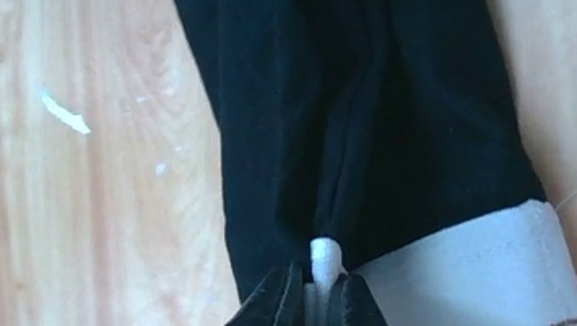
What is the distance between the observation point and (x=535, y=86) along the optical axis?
0.16m

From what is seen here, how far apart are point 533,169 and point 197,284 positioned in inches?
4.61

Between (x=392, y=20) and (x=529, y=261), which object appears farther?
(x=392, y=20)

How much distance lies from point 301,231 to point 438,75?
49 mm

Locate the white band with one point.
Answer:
(486,286)

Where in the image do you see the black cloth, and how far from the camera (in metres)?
(348, 28), 0.172 metres

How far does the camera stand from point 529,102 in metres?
0.16

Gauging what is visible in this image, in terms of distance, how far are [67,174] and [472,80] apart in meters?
0.17

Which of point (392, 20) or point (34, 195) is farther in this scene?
point (34, 195)

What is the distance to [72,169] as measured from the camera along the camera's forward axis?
0.27m

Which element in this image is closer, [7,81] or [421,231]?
[421,231]

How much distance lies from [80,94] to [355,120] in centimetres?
13.2

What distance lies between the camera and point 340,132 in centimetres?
16.8

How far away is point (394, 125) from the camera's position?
166mm

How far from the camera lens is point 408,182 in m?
0.16

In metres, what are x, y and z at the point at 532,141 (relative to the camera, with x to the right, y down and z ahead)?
(0.057, -0.005, 0.159)

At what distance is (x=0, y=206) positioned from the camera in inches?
11.59

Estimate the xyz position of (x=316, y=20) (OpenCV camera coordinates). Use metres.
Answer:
(0.007, -0.035, 0.174)

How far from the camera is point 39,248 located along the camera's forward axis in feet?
0.92
